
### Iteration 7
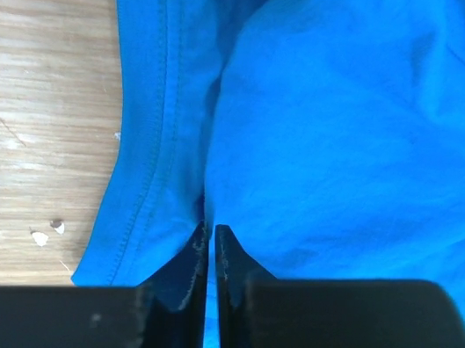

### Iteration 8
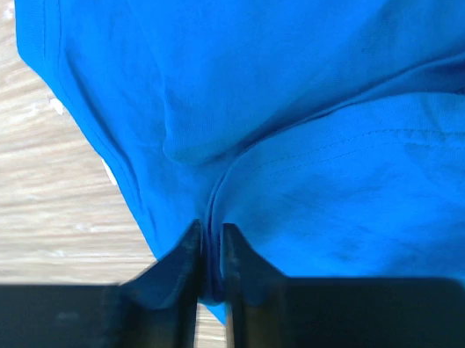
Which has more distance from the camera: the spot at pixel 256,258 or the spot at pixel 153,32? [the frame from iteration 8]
the spot at pixel 153,32
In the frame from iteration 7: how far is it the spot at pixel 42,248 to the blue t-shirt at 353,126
14.6 cm
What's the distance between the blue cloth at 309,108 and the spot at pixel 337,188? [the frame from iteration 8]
3.5 cm
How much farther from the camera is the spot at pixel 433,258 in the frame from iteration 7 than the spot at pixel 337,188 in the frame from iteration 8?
6.4 cm
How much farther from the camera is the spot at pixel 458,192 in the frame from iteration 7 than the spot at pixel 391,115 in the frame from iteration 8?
4.9 cm
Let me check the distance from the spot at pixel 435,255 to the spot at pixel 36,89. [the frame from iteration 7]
22.1 cm
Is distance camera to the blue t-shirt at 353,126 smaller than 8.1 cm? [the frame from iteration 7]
no
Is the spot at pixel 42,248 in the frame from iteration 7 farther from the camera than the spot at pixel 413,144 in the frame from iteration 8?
yes
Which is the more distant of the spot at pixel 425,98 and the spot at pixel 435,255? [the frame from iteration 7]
the spot at pixel 435,255
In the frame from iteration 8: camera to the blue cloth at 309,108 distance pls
13.1 cm
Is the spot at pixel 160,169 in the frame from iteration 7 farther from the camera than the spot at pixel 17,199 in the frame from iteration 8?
no
